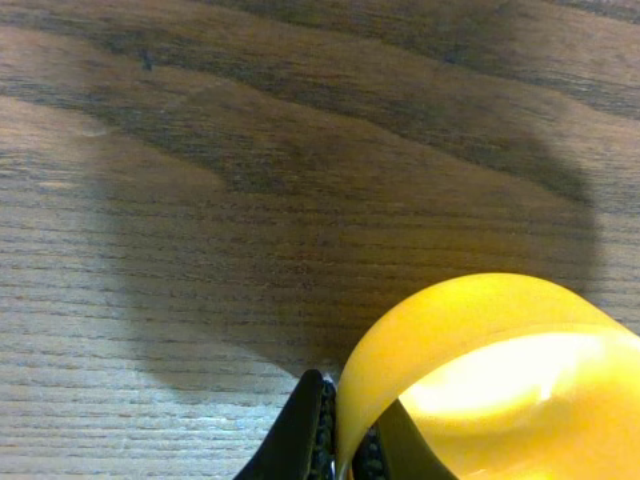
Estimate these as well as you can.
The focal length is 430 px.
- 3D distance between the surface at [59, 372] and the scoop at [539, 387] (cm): 10.9
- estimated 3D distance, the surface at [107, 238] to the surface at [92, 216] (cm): 0.5
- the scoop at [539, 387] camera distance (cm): 10.0
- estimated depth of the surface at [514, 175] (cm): 8.7
